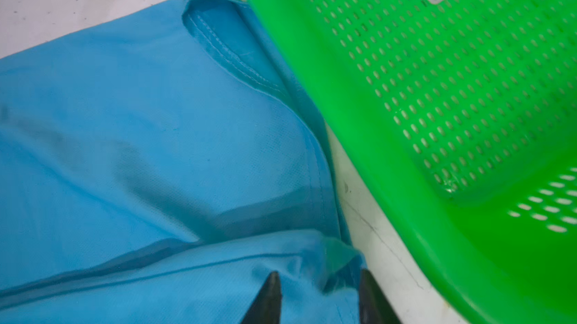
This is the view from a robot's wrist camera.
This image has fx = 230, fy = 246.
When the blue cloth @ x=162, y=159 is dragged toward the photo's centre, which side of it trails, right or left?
left
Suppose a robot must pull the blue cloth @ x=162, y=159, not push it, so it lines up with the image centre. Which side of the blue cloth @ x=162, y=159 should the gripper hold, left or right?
right
